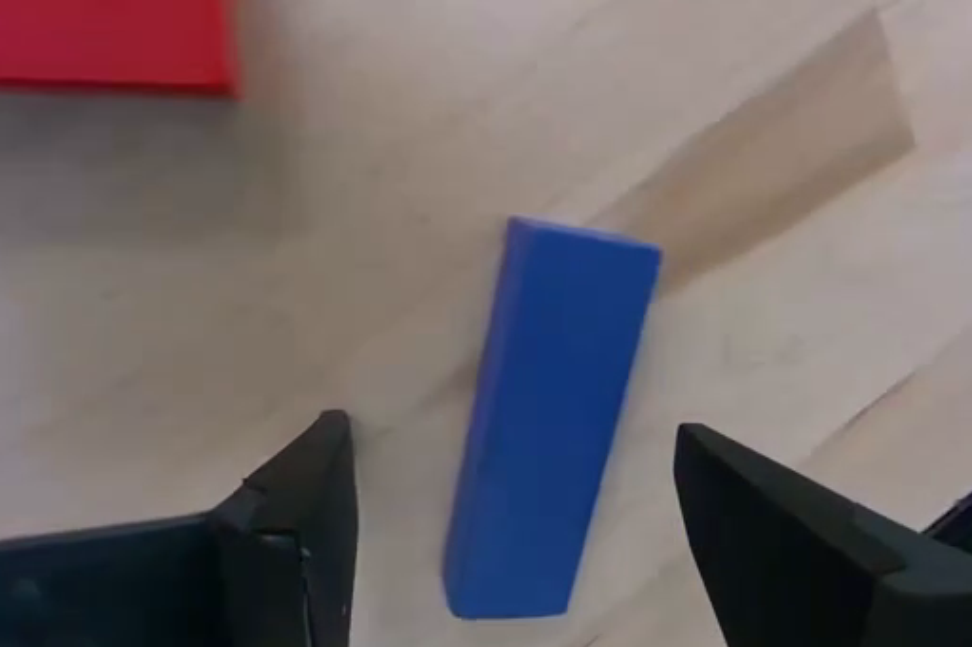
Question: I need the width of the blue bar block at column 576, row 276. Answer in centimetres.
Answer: 2.7cm

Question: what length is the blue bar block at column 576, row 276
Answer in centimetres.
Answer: 7.9cm

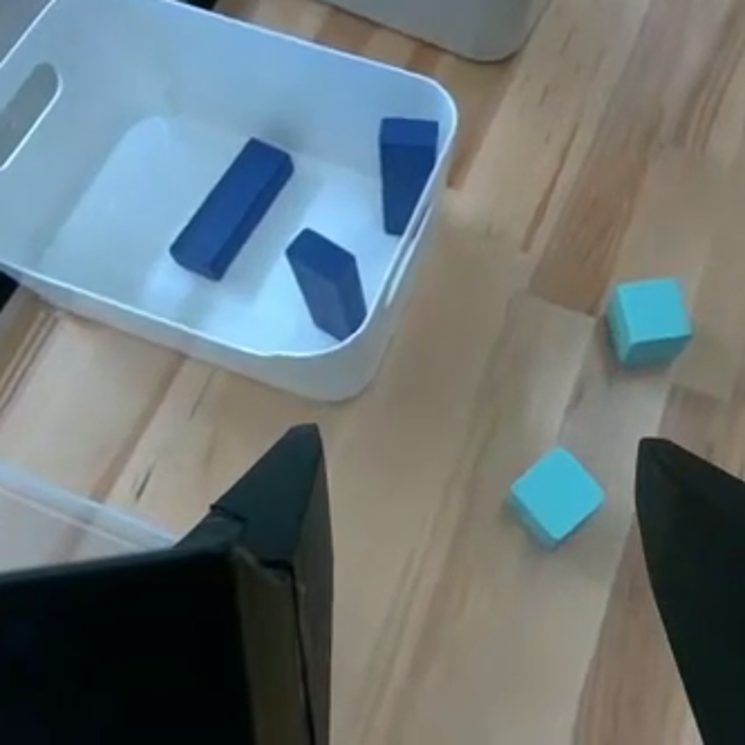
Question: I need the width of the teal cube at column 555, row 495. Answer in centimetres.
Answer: 3.4cm

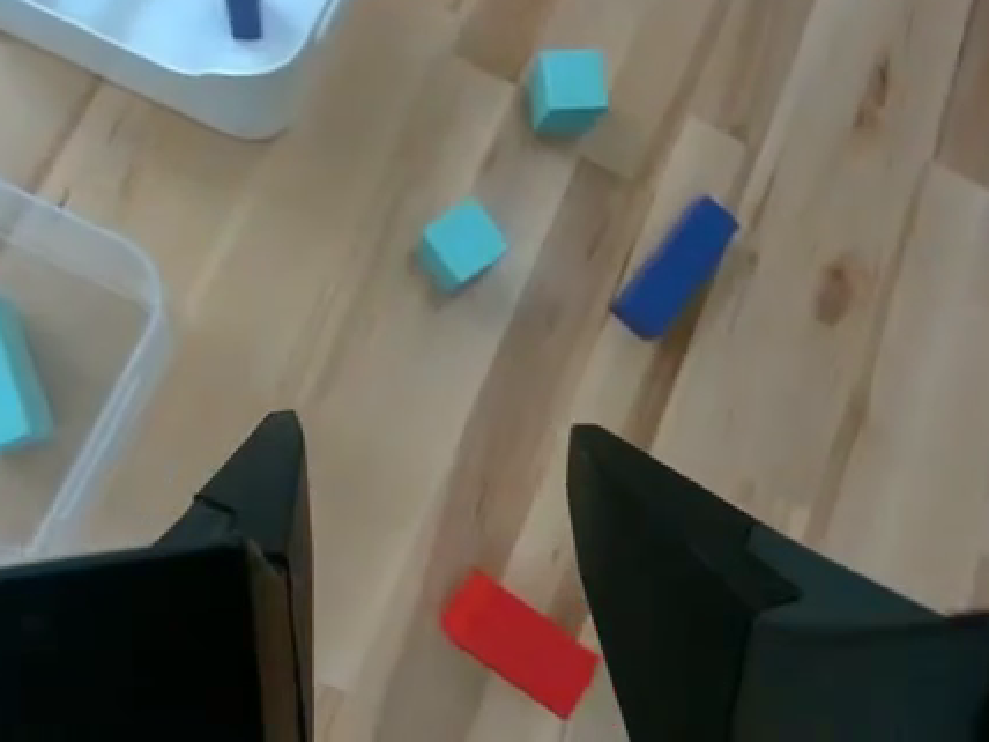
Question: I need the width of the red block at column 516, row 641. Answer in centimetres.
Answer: 2.9cm

